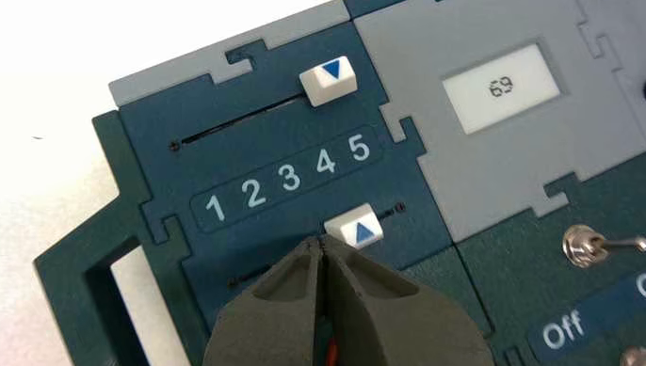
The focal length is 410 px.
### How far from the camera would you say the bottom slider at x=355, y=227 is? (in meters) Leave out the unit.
0.149

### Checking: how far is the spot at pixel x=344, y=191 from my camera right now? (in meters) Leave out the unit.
0.159

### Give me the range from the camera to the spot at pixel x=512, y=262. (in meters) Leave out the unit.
0.168

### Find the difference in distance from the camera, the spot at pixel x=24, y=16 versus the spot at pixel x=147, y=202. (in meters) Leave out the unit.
0.081

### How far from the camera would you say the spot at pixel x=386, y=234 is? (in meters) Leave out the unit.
0.160

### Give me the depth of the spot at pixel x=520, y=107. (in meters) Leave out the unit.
0.177

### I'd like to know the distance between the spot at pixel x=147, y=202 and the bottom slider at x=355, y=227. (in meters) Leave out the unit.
0.077

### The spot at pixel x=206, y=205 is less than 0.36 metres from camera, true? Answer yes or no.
yes

